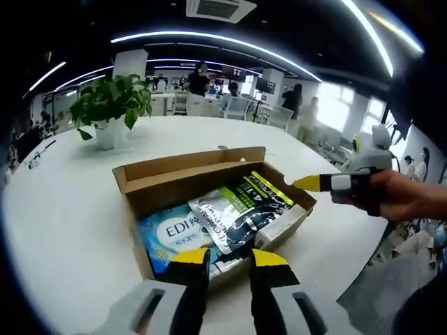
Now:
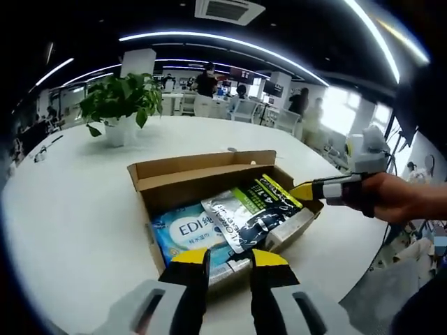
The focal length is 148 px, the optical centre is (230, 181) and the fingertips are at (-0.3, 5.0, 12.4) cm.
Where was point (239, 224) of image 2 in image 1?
[227, 224]
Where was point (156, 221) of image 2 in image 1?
[143, 223]
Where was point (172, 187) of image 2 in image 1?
[160, 188]
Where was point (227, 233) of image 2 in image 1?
[215, 233]
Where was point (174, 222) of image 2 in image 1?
[162, 224]
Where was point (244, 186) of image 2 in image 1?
[232, 184]
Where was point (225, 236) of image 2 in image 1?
[213, 236]
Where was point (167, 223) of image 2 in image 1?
[154, 225]
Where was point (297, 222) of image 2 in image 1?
[288, 220]
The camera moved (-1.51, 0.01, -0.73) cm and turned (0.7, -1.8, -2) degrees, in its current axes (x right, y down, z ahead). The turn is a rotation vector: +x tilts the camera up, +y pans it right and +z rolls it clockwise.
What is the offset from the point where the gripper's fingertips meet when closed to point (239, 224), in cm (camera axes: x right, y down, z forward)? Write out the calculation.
Same point in image 1: (227, 224)
Lens distortion: small
Without the rotation = (227, 224) rotated by (-0.7, 1.8, 2) degrees = (230, 226)
Shift in x = 230 - 239 = -9 px, too small to triangulate
Estimated depth ≈ 23.1 cm
Right of the camera ≈ 1.6 cm
Down from the camera ≈ 7.0 cm
From the fingertips = (right, down, depth) - fingertips = (1.6, 7.0, 23.1) - (-0.3, 5.0, 12.4) = (1.9, 2.0, 10.7) cm
Between the fingers? no
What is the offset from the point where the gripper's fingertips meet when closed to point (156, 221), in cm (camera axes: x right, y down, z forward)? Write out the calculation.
Same point in image 1: (143, 223)
Lens distortion: too large to triangulate
Estimated depth ≈ 21.2 cm
Right of the camera ≈ -12.1 cm
Down from the camera ≈ 6.6 cm
From the fingertips = (right, down, depth) - fingertips = (-12.1, 6.6, 21.2) - (-0.3, 5.0, 12.4) = (-11.8, 1.6, 8.8) cm
Between the fingers? no
